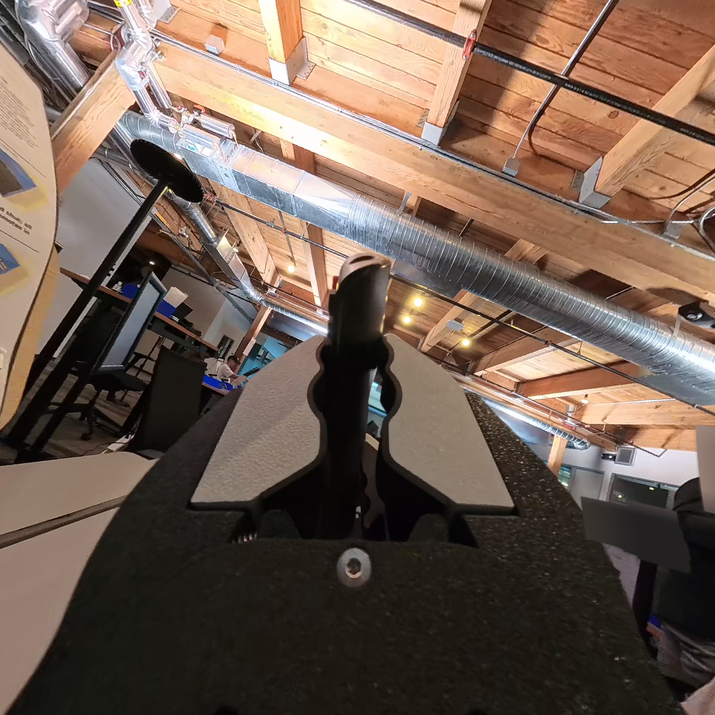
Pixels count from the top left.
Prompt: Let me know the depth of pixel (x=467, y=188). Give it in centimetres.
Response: 224cm

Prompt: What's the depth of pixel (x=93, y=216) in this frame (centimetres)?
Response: 441cm

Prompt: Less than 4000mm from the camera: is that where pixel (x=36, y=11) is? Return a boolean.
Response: true

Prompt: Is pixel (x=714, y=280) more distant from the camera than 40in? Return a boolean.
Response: true

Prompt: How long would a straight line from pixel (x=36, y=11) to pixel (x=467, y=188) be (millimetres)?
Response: 3041mm

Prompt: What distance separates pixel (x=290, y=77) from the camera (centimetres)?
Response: 227cm

